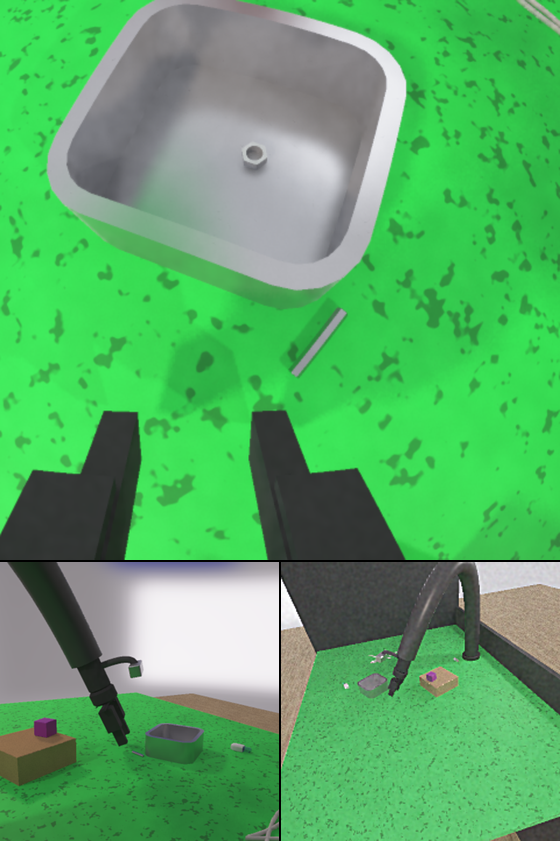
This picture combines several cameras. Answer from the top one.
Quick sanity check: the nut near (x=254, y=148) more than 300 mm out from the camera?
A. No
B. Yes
A
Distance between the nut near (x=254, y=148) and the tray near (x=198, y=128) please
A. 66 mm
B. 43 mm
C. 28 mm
C
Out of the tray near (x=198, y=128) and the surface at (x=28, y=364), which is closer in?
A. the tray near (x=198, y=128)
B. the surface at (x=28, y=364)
B
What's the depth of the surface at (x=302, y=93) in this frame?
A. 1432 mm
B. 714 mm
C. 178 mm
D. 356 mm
C
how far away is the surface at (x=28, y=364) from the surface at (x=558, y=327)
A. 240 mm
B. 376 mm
A
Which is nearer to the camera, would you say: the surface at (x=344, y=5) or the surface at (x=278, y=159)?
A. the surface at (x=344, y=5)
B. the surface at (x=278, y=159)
B
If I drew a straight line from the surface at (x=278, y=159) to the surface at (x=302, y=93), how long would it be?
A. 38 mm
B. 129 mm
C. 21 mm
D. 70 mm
A
